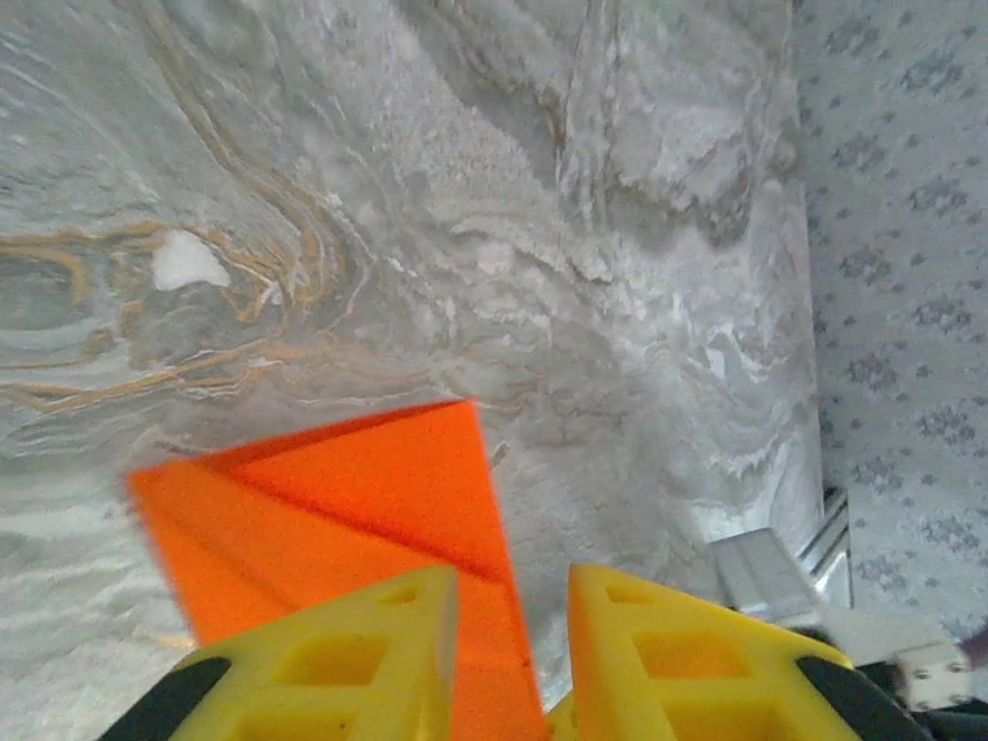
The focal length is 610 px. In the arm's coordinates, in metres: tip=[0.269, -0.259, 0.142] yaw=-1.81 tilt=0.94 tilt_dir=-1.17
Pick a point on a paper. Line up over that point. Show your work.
Paper: pixel (340, 525)
Spot straight below the gripper: (246, 521)
Offset right in the picture ≈ 0.019 m
Offset up in the picture ≈ -0.003 m
Picture right, in the arm's axes = (cos(yaw), sin(yaw)) = (cos(-1.81), sin(-1.81)) = (-0.237, -0.972)
Picture up, in the arm's axes = (-sin(yaw), cos(yaw)) = (0.972, -0.237)
Move = offset right × picture right + offset up × picture up = 0.019 × (-0.237, -0.972) + (-0.003) × (0.972, -0.237) = (-0.007, -0.018) m
Goal = tip + move = (0.269, -0.259) + (-0.007, -0.018) = (0.262, -0.277) m
Distance to move = √((-0.007)² + (-0.018)²) = 0.019 m
Already lined up (within 0.02 m)? 0.019 < 0.02, so yes
